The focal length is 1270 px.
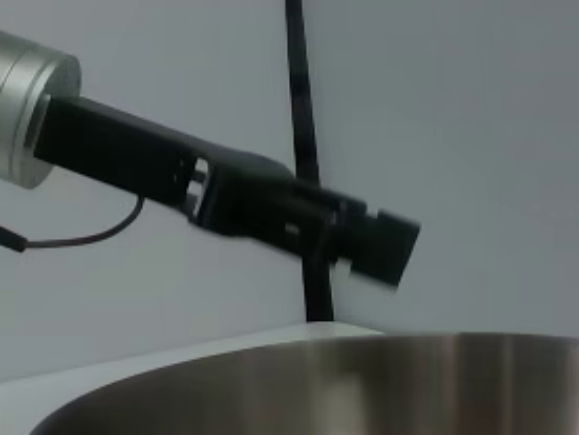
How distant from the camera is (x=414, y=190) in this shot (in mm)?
878

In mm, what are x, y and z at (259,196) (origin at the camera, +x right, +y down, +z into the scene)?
(-11, -8, 481)

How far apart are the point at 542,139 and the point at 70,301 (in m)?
0.339

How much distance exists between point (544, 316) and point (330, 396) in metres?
0.326

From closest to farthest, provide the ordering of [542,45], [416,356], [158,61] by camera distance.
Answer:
[416,356], [542,45], [158,61]

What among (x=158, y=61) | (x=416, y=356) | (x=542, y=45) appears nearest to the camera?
(x=416, y=356)

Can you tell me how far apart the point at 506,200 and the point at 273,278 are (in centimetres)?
23.1

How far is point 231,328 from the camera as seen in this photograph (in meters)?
0.956

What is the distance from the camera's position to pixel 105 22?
871mm

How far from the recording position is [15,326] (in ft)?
2.830

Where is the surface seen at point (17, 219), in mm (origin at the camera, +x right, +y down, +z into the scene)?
(-185, 1, 851)

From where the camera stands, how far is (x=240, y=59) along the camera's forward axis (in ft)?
3.060

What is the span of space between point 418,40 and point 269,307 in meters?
0.245

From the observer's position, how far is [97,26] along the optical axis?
868 mm

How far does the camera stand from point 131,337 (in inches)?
35.86

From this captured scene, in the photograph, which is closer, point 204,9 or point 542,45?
point 542,45

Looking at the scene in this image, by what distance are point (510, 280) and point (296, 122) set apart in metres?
0.234

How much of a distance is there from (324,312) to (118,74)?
25.6 cm

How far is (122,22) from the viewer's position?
0.877 meters

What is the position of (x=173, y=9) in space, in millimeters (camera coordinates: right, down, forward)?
(-82, -147, 898)

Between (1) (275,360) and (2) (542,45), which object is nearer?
(1) (275,360)

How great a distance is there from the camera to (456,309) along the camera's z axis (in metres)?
0.860
